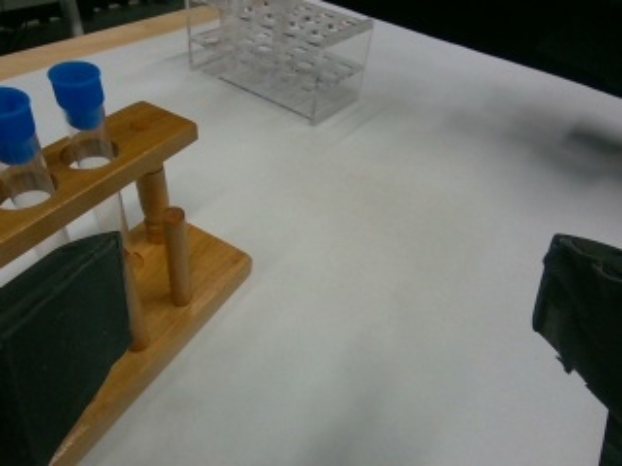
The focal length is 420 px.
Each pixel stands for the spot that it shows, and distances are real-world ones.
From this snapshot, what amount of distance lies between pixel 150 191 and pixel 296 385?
11.7cm

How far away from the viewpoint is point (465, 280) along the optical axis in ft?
0.85

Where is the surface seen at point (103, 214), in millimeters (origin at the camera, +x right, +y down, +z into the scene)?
(-89, -8, 177)

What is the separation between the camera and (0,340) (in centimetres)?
5.3

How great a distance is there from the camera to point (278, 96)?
0.40 m

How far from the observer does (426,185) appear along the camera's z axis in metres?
0.33

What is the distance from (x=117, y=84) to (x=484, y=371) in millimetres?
378

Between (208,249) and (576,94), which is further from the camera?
(576,94)

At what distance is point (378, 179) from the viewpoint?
1.069 feet

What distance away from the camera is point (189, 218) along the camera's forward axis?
0.27 m

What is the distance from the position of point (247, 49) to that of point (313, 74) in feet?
0.25

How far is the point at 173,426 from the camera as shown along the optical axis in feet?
0.58

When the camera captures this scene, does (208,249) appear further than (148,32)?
No

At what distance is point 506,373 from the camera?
0.22 metres

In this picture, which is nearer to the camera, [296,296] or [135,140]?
[135,140]

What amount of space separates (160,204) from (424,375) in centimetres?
15.8

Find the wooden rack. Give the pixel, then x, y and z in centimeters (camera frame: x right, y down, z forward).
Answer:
[76,195], at (-8.5, -1.4, 14.8)

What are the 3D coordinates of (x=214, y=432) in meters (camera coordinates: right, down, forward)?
(-0.041, 0.085, 0.178)
